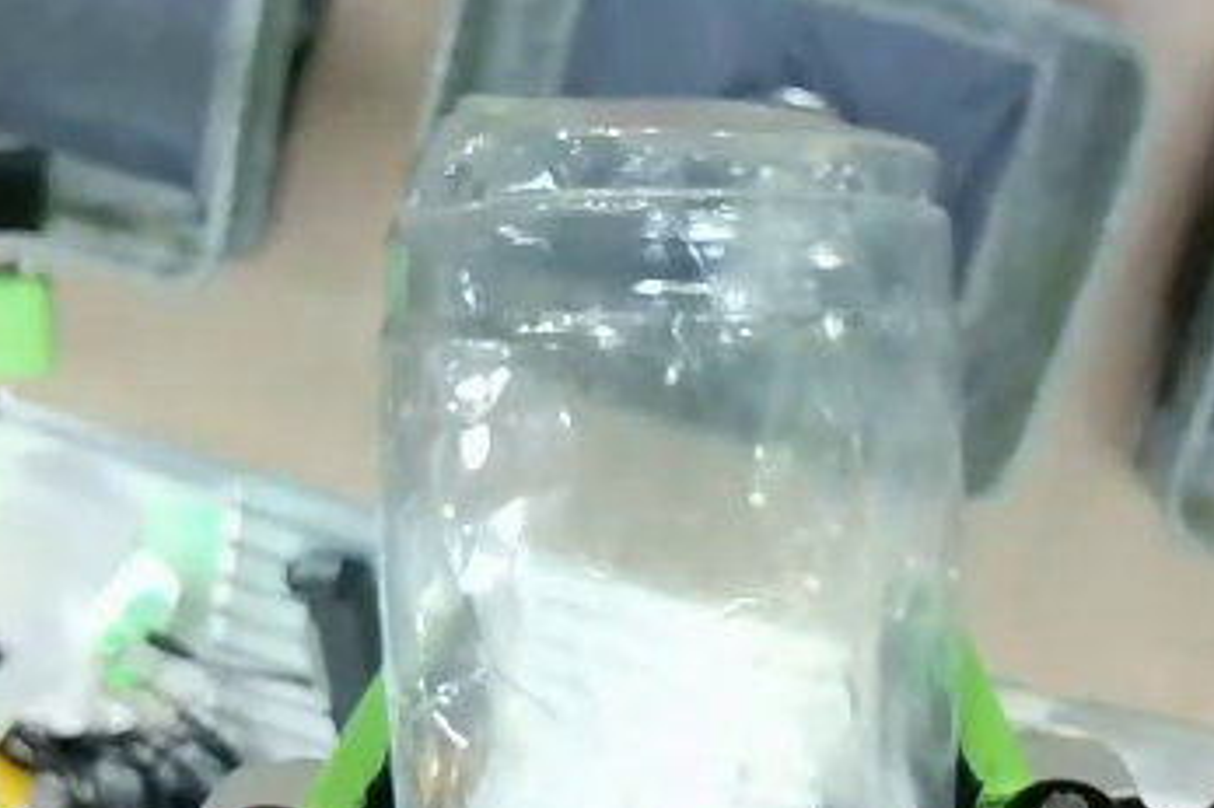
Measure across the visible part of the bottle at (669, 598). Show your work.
Real size: about 5.3 cm
Endpoints: (382, 594), (952, 602)
Size in the image = sqrt((952 - 382)^2 + (602 - 594)^2) = 570 px
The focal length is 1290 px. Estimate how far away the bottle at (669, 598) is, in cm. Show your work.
Distance from the camera = focal length * real size / size in the image = 1290 * 5.3 / 570 = 12.0 cm
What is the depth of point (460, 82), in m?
0.545
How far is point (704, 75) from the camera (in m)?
0.574
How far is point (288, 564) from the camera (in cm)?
85.4
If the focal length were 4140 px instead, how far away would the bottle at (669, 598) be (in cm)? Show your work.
Distance from the camera = focal length * real size / size in the image = 4140 * 5.3 / 570 = 38.5 cm
